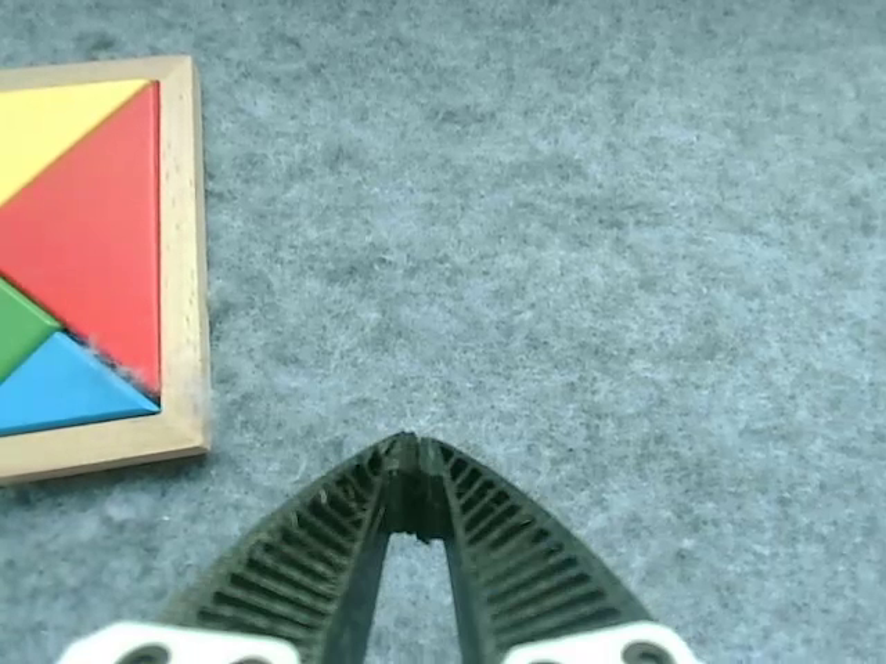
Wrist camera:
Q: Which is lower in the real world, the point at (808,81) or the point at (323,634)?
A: It's the point at (808,81).
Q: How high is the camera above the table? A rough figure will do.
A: The camera is at 0.16 meters.
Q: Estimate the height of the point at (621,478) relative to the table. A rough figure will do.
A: Its height is 0.00 meters.
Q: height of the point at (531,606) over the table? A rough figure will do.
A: It's 0.07 meters up.
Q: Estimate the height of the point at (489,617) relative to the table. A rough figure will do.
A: Its height is 0.07 meters.
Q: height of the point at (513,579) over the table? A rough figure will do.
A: It's 0.06 meters up.
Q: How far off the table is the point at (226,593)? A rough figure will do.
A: Its height is 0.07 meters.
